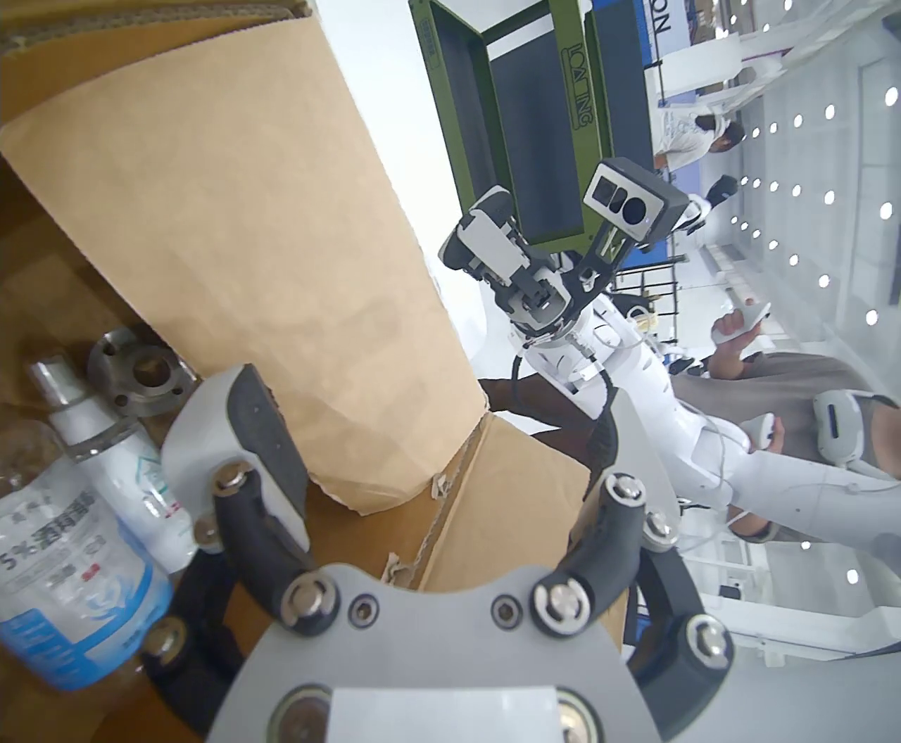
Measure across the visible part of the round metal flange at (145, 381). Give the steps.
True size: about 5.6 cm
Endpoints: (101, 337), (172, 408)
Size in the image = sqrt((172 - 101)^2 + (408 - 337)^2) = 100 px
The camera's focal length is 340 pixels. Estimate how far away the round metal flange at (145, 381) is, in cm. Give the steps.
Depth = focal length * true size / size in the image = 340 * 5.6 / 100 = 19.0 cm
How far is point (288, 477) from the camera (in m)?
0.095
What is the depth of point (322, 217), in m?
0.140
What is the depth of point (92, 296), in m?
0.184
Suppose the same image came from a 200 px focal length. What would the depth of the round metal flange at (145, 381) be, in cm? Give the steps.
Depth = focal length * true size / size in the image = 200 * 5.6 / 100 = 11.2 cm
